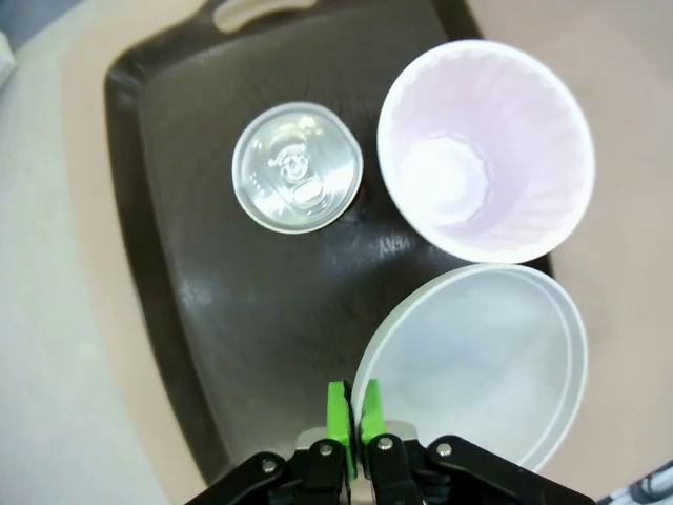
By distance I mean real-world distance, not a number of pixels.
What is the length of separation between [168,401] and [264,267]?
0.14m

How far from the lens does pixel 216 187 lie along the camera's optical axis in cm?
25.5

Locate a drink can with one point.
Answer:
(298,166)

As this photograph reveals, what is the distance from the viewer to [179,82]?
0.797 feet

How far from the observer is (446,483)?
0.293 ft

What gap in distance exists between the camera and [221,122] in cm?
24.7

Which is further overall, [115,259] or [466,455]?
[115,259]

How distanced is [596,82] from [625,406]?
0.29 m

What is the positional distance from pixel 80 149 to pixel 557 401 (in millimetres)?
389

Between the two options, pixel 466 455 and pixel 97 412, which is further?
pixel 97 412

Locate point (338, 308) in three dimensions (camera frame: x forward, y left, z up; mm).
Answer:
(266, 4, -25)

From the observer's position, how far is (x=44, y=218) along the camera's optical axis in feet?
0.88

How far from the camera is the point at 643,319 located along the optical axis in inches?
10.32

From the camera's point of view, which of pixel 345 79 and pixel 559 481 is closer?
pixel 345 79

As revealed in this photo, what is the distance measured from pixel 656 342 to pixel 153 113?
0.48 meters

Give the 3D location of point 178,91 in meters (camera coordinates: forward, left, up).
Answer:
(0.244, 0.125, 0.137)

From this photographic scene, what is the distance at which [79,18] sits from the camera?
0.764 ft

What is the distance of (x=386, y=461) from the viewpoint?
0.09 meters
